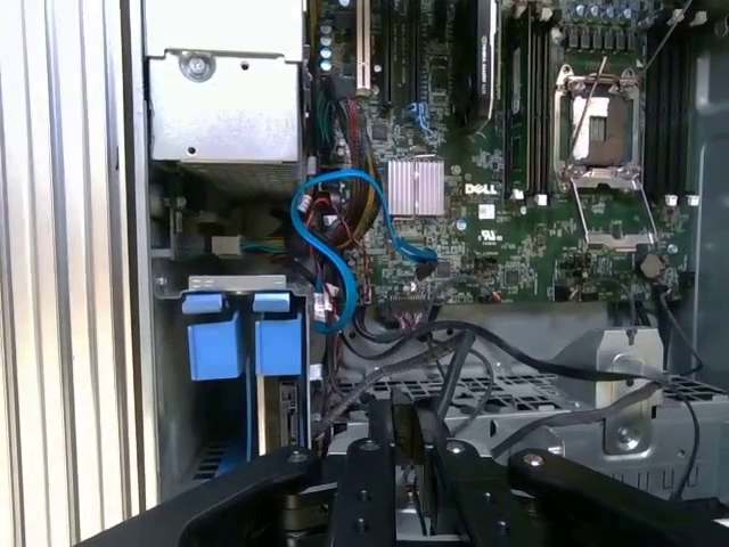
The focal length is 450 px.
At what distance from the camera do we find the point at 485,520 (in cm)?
7.6

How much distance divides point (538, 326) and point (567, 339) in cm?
3.0

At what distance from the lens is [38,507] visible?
344mm

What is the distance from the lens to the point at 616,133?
37.3cm

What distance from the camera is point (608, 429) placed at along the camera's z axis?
30.0cm

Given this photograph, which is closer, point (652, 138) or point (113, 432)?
point (113, 432)

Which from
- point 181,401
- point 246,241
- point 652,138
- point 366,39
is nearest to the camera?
point 181,401

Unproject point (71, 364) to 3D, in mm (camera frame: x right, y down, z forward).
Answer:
(-224, 65, 343)

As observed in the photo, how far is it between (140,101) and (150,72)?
0.57 inches

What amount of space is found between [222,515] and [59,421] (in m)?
0.340

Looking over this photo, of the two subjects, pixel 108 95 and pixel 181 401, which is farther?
pixel 108 95

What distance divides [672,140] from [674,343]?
0.174m

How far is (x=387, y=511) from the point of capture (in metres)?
0.079

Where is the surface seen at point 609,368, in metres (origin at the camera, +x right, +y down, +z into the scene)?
(0.163, 0.059, 0.296)

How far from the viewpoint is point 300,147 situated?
0.672ft

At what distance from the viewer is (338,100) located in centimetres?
27.6

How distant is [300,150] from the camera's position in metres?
0.206
